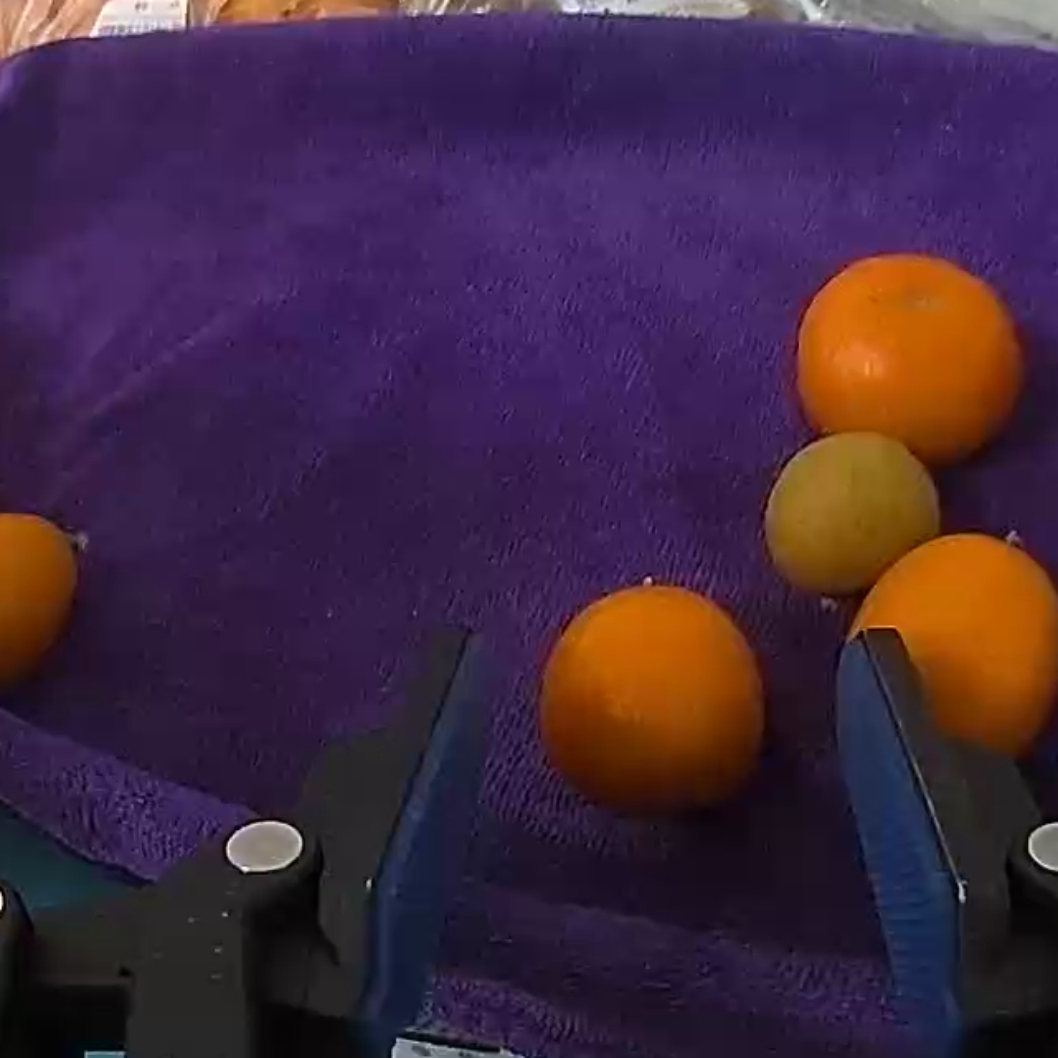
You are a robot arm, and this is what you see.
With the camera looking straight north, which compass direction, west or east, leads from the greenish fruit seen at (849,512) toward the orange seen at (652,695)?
west
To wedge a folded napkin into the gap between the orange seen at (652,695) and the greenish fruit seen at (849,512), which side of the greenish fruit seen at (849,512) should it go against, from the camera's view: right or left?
left
